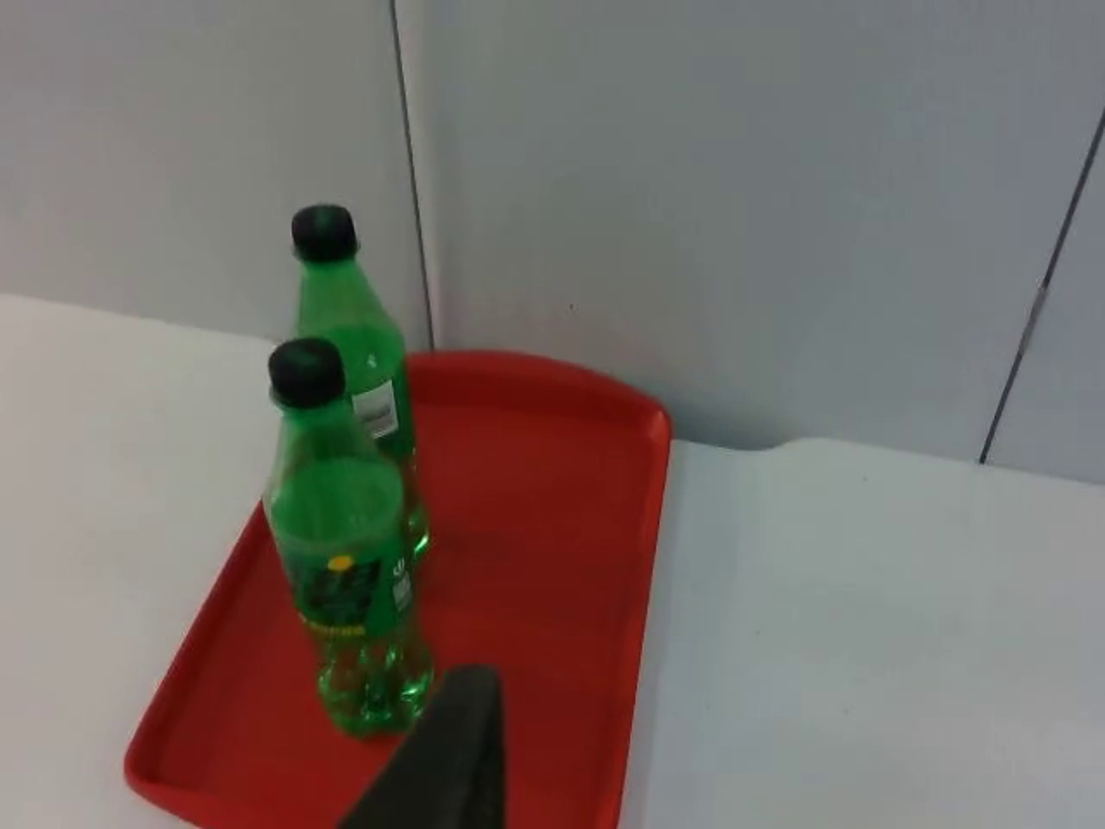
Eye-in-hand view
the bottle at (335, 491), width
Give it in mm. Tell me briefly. Roughly 56 millimeters.
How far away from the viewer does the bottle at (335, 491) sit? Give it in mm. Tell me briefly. It's about 453 millimeters away.
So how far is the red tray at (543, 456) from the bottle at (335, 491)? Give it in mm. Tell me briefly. Straight line: 283 millimeters.
